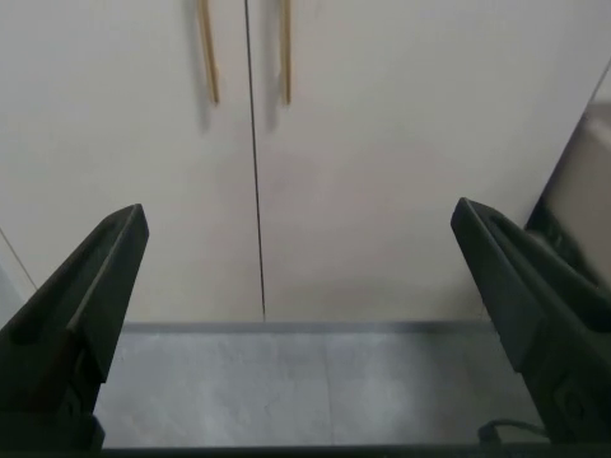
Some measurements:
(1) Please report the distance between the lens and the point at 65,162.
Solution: 50.7cm
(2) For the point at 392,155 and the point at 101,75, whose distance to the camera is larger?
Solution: the point at 392,155
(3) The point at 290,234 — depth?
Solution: 62.5cm
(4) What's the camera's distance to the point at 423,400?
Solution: 76.8cm
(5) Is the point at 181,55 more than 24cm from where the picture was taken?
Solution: yes
